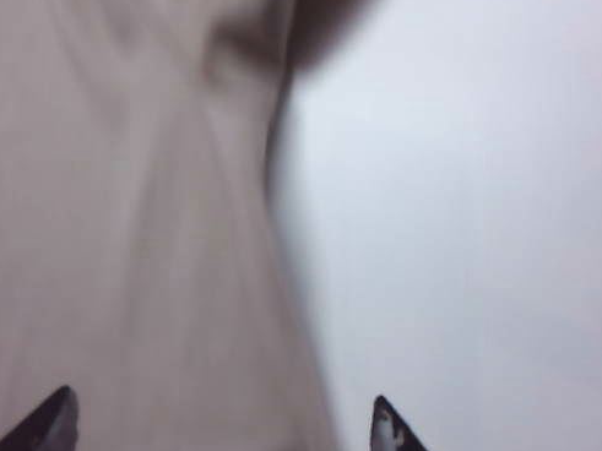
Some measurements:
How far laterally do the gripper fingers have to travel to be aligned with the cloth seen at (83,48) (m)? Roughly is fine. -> 0.08 meters to the left
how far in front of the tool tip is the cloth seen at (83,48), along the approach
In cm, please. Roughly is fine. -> approx. 18 centimeters
